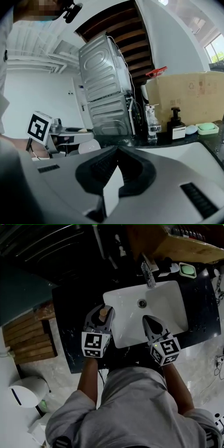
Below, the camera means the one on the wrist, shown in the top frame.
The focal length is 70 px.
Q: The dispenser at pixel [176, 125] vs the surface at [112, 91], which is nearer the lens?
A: The dispenser at pixel [176, 125].
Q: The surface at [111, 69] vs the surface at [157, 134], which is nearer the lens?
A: The surface at [157, 134].
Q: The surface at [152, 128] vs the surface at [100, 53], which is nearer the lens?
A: The surface at [152, 128].
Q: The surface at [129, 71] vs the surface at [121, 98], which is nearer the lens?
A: The surface at [121, 98].
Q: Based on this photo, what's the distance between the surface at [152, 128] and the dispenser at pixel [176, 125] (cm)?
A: 14.8 cm.
